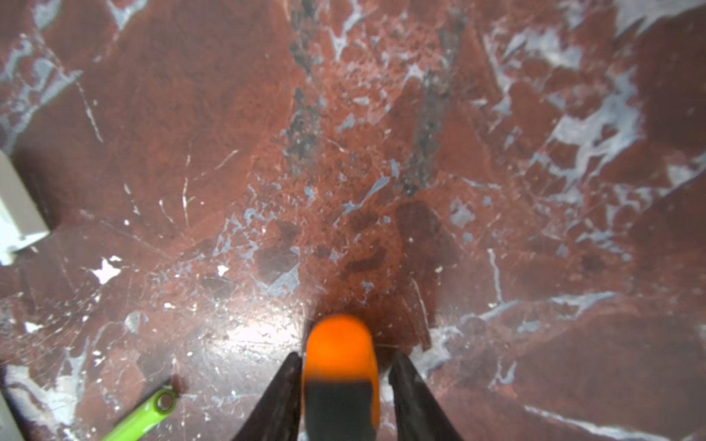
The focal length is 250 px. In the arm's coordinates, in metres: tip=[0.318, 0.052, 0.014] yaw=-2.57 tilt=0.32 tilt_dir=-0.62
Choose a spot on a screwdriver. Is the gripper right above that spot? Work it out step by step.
Screwdriver: at (340, 340)
Spot straight below the gripper: (340, 364)
Error right in the picture ≈ 0.001 m
Error up in the picture ≈ 0.017 m
Picture right, in the arm's axes = (cos(yaw), sin(yaw)) = (cos(-2.57), sin(-2.57)) = (-0.841, -0.541)
Picture up, in the arm's axes = (-sin(yaw), cos(yaw)) = (0.541, -0.841)
Move = error right * picture right + error up * picture up = 0.001 * (-0.841, -0.541) + 0.017 * (0.541, -0.841) = (0.008, -0.015) m
Goal = tip + move = (0.318, 0.052) + (0.008, -0.015) = (0.326, 0.037) m
Length of the move = sqrt(0.008^2 + (-0.015)^2) = 0.017 m
Lined up (within 0.02 m)? 0.017 < 0.02, so yes
